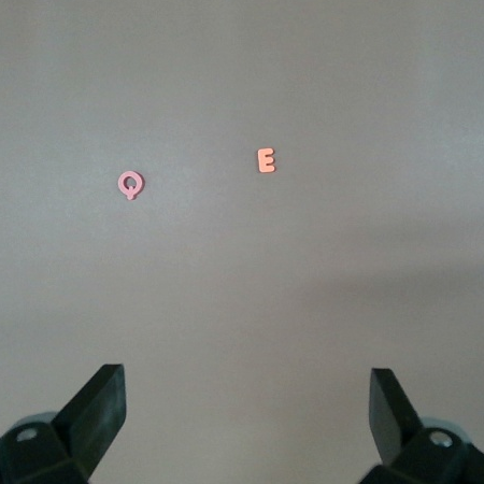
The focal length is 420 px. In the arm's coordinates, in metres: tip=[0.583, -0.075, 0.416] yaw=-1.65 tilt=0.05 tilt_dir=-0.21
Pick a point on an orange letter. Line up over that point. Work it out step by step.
Orange letter: at (265, 153)
Spot straight below the gripper: (265, 263)
Offset right in the picture ≈ 0.002 m
Offset up in the picture ≈ 0.154 m
Picture right, in the arm's axes = (cos(yaw), sin(yaw)) = (cos(-1.65), sin(-1.65)) = (-0.079, -0.997)
Picture up, in the arm's axes = (-sin(yaw), cos(yaw)) = (0.997, -0.079)
Move = offset right × picture right + offset up × picture up = 0.002 × (-0.079, -0.997) + 0.154 × (0.997, -0.079) = (0.153, -0.014) m
Goal = tip + move = (0.583, -0.075) + (0.153, -0.014) = (0.736, -0.089) m
Length of the move = √(0.153² + (-0.014)²) = 0.154 m
Lined up already (within 0.02 m)? 0.154 ≥ 0.02, so no
